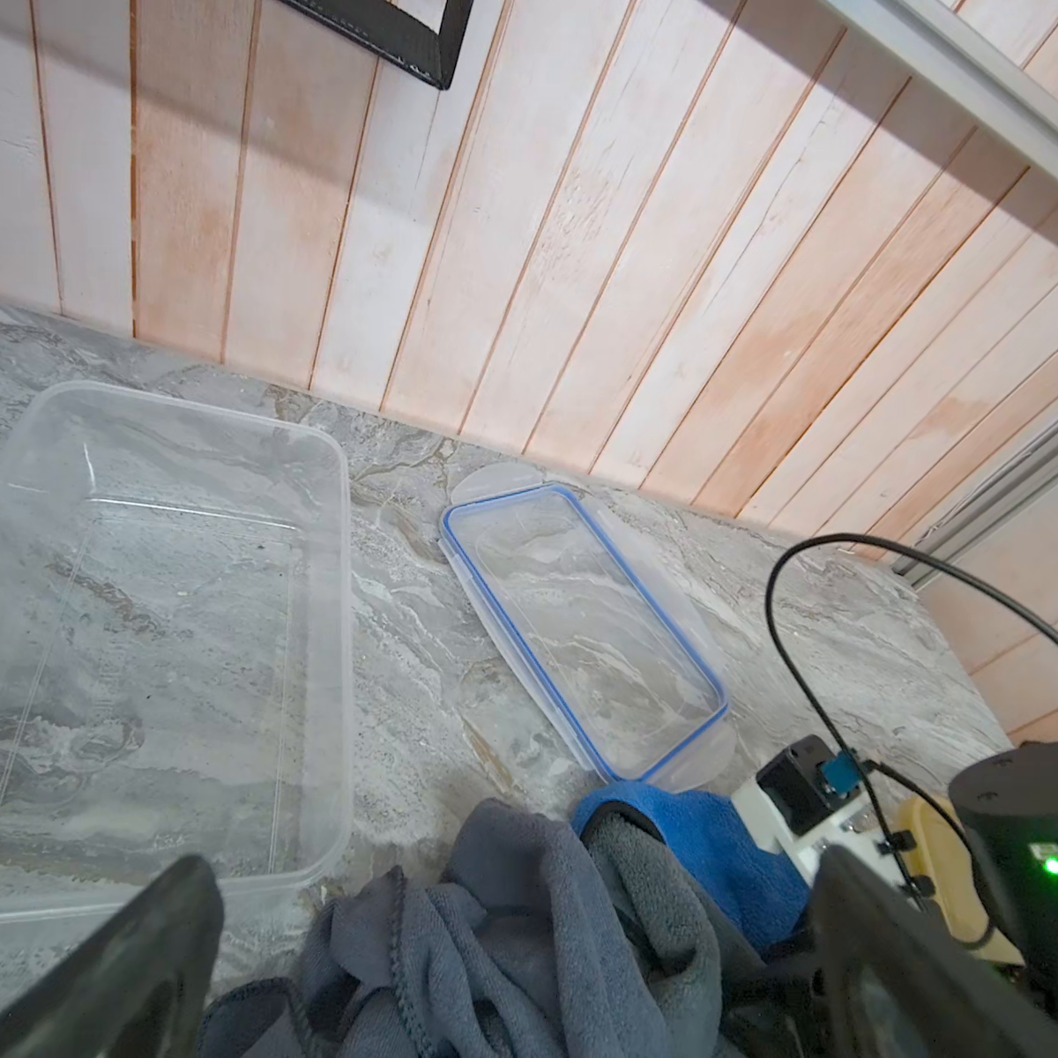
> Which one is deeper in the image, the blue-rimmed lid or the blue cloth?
blue-rimmed lid
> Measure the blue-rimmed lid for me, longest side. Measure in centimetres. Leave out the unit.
25.7
